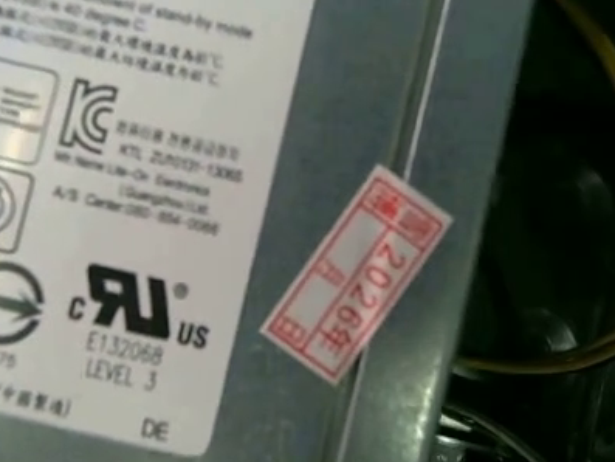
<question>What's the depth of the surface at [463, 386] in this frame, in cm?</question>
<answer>19.6</answer>
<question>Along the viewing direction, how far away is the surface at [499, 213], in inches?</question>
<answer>8.1</answer>
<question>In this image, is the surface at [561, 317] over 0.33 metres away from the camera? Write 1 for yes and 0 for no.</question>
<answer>0</answer>
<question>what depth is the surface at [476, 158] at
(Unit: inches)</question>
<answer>1.8</answer>
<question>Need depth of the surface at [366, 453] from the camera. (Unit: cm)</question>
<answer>4.5</answer>
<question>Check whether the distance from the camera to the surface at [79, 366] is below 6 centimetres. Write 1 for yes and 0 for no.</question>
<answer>1</answer>
